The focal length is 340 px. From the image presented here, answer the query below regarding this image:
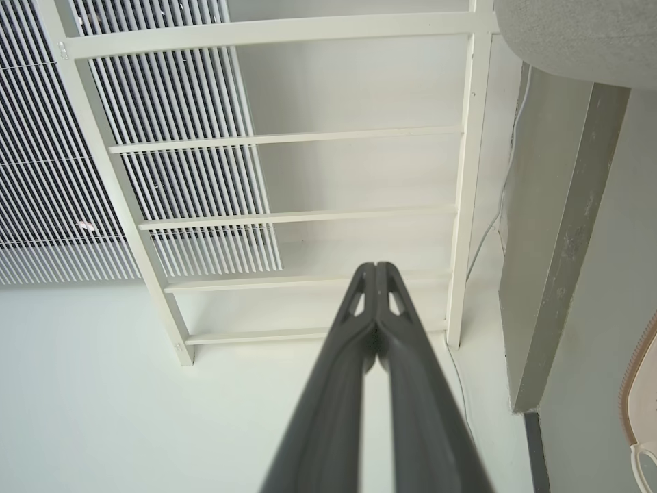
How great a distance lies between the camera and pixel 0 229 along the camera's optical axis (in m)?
1.15

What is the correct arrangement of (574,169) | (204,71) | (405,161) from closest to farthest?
(574,169) < (204,71) < (405,161)

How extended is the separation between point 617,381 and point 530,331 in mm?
226

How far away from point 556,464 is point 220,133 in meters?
1.23

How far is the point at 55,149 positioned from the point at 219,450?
969mm

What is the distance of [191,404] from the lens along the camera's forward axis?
1.06 metres

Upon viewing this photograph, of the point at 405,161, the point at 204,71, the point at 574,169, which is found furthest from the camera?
the point at 405,161

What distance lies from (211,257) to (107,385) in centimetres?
55.6

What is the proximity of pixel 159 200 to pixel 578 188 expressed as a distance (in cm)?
97.0

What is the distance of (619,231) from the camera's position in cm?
57.0

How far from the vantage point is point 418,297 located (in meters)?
1.05

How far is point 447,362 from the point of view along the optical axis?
97.9 cm

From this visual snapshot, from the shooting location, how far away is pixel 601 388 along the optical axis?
640 mm

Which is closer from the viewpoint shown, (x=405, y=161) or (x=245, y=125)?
(x=245, y=125)

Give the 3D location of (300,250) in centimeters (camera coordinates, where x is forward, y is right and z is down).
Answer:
(114.1, -8.7, 1.5)

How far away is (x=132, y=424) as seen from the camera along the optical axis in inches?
42.09

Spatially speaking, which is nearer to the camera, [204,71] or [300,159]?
[204,71]

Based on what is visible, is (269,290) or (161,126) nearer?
(161,126)

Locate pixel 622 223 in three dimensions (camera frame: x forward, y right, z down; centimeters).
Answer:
(55.9, 54.8, -4.3)

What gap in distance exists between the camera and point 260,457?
0.99 metres

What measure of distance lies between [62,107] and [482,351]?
1.35 meters

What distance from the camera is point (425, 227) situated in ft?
3.56

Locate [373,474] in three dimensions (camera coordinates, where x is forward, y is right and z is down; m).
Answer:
(0.939, 0.129, 0.650)
